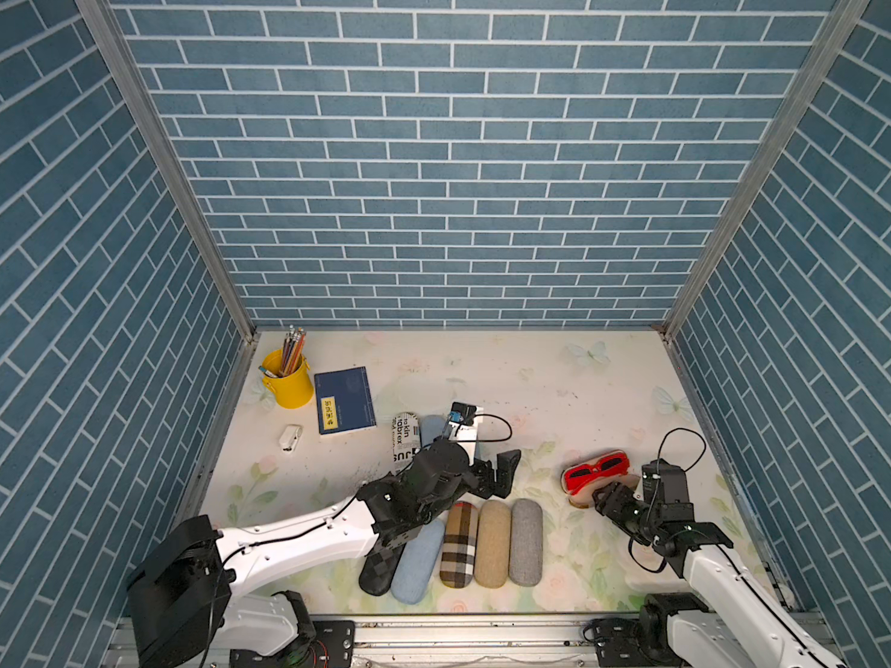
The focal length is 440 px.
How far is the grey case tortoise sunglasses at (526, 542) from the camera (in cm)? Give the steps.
True size ≈ 15.7 cm
Edge pixels: (526, 498), (526, 585)
Size in the image = 585 - 498 = 87 px
Distance from the camera = focal length * true size / size in the image = 440 * 15.7 / 87 = 79.4 cm
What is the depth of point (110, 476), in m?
0.75
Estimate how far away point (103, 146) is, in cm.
74.6
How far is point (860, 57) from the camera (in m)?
0.71
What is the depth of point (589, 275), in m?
1.13
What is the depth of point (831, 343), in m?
0.76
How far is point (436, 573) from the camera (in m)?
0.82
